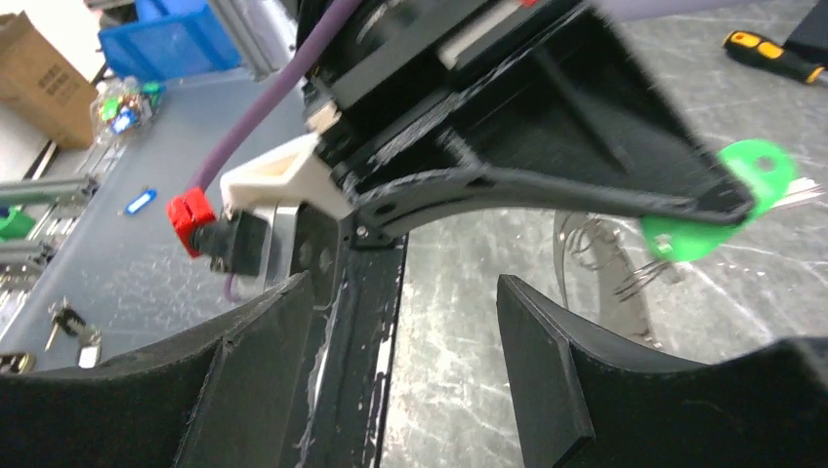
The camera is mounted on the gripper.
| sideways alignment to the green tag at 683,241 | Right by 87 mm. |
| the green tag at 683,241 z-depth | 131 mm. |
